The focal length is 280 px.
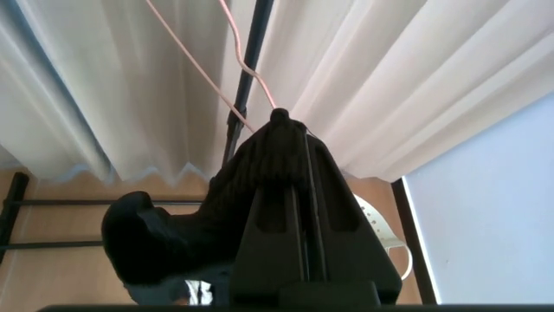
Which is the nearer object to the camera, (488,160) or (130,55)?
(130,55)

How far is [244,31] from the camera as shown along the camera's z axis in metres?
0.60

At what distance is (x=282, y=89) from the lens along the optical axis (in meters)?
0.81

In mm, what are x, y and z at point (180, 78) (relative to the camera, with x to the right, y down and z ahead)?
(-245, -205, 733)

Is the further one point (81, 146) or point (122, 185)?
point (122, 185)

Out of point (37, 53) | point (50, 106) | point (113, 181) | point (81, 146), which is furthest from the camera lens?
point (113, 181)

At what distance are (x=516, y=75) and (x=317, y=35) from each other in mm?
612

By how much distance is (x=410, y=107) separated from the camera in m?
0.90

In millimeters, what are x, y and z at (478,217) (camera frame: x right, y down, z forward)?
(832, 250, 1115)

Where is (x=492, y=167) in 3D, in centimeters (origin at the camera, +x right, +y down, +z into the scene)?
(83.8, 4.3, 105.2)

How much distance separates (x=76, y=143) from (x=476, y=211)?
1525 millimetres

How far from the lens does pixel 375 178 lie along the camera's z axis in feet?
5.21

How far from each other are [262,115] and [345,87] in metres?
0.28

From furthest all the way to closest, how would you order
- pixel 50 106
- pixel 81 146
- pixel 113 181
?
pixel 113 181, pixel 81 146, pixel 50 106

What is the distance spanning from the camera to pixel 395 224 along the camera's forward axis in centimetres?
149.6

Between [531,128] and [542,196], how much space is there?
0.23 meters

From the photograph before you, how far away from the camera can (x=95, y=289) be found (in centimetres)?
99.5

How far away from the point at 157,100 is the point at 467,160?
1208mm

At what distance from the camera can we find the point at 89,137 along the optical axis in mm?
948

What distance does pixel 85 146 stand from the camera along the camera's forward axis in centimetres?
97.9

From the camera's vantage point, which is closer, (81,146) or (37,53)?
(37,53)

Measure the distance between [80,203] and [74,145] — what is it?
278 mm

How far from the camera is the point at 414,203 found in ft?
4.78
